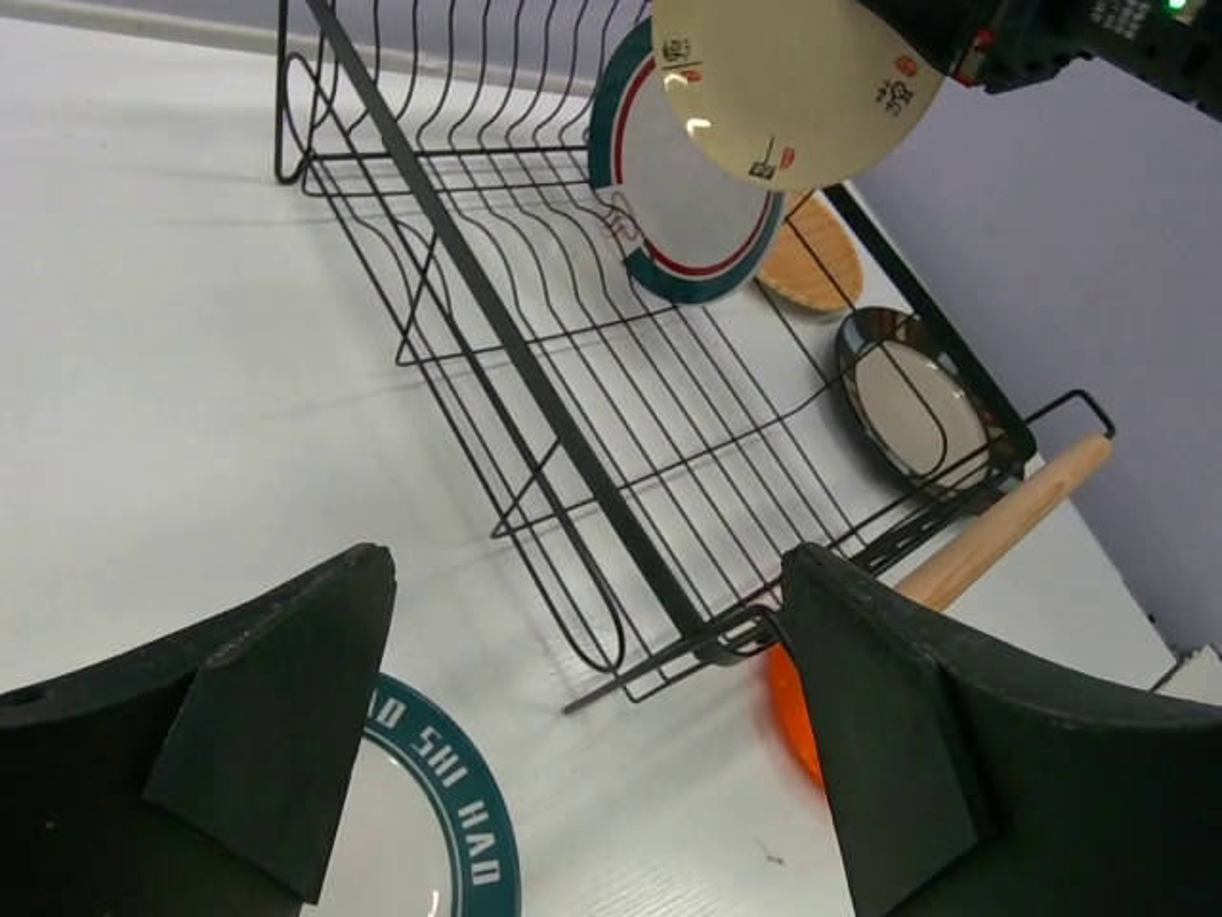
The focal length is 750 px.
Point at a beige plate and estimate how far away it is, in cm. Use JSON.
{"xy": [795, 94], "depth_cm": 36.5}
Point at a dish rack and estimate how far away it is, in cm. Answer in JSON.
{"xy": [655, 444], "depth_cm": 52.2}
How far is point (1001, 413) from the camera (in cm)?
47.5
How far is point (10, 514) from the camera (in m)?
0.324
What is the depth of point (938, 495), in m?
0.632
